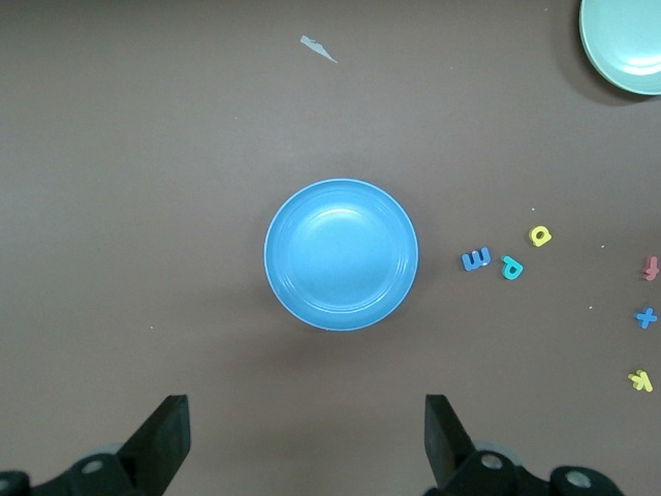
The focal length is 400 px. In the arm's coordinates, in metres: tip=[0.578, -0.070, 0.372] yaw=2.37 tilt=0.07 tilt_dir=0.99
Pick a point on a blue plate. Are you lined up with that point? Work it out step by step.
Blue plate: pixel (341, 247)
Spot straight below the gripper: (322, 256)
Error right in the image ≈ 0.025 m
Error up in the image ≈ 0.012 m
Image right, in the arm's axes = (cos(yaw), sin(yaw)) = (cos(2.37), sin(2.37)) = (-0.717, 0.697)
Image up, in the arm's axes = (-sin(yaw), cos(yaw)) = (-0.697, -0.717)
Move = error right × image right + error up × image up = 0.025 × (-0.717, 0.697) + 0.012 × (-0.697, -0.717) = (-0.026, 0.009) m
Target = tip + move = (0.578, -0.070) + (-0.026, 0.009) = (0.552, -0.061) m
Distance to move = √((-0.026)² + 0.009²) = 0.028 m
Lined up (within 0.02 m)? 0.028 ≥ 0.02, so no
